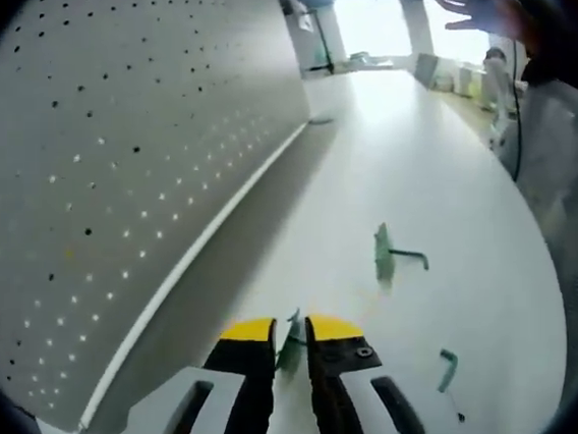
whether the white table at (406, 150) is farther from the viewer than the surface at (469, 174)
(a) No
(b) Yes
(b)
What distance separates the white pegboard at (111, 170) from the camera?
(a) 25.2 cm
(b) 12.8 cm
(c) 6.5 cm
(b)
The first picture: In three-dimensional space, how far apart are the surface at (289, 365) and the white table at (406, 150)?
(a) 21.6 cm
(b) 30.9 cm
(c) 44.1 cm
(b)
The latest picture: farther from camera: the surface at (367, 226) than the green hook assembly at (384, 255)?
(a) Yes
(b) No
(a)
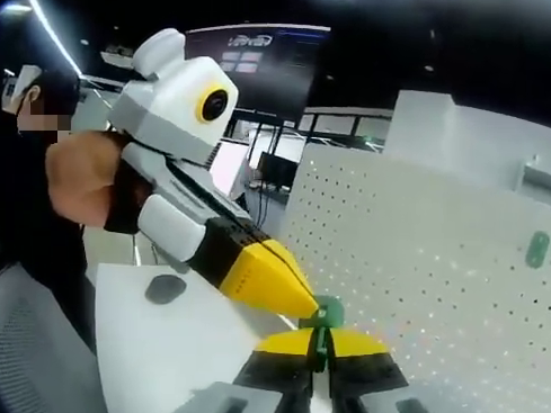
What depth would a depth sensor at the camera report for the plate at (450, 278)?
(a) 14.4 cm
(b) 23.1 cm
(b)
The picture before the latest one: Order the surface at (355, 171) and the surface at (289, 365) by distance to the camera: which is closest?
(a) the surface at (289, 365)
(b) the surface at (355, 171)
(a)
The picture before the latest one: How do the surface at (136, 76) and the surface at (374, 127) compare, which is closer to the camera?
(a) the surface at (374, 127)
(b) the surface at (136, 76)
(b)
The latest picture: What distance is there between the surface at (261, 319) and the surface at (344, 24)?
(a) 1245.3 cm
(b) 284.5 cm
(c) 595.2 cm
(b)
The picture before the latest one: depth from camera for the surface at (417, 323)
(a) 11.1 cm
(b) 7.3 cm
(a)
